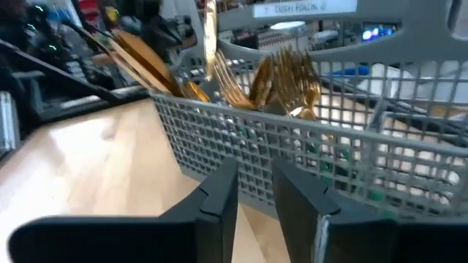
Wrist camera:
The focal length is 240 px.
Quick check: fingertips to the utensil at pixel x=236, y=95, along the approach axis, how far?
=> Roughly 115mm.
